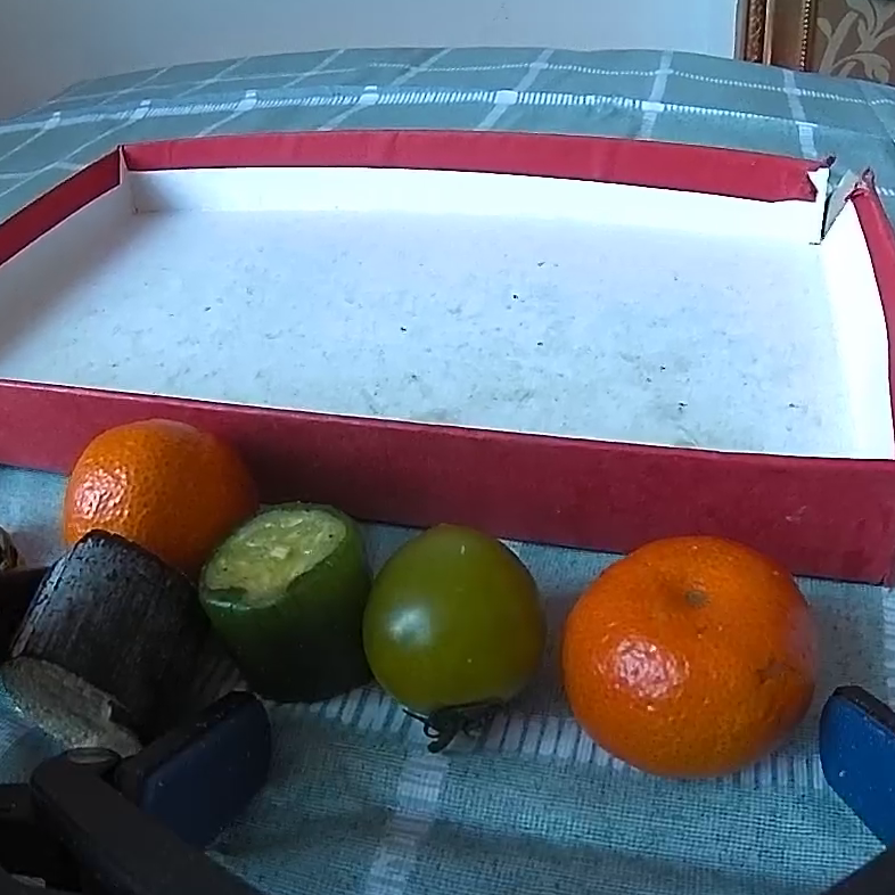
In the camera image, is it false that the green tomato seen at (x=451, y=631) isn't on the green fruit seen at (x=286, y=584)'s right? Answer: yes
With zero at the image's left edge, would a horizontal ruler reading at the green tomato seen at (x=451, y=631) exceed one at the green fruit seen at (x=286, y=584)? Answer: yes
